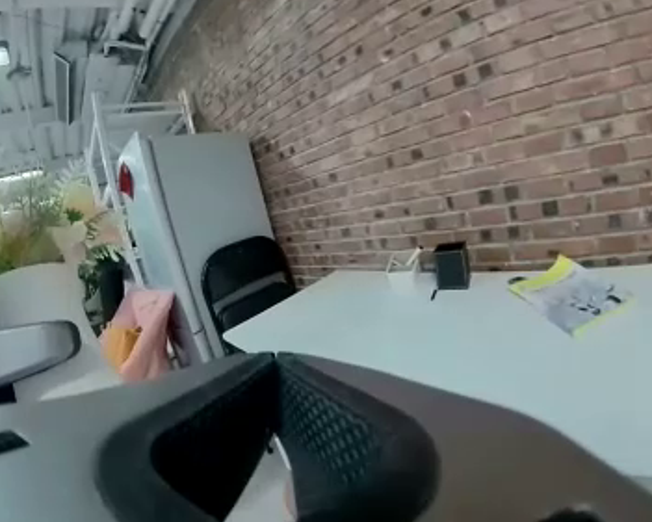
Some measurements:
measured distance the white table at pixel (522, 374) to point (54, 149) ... 512cm
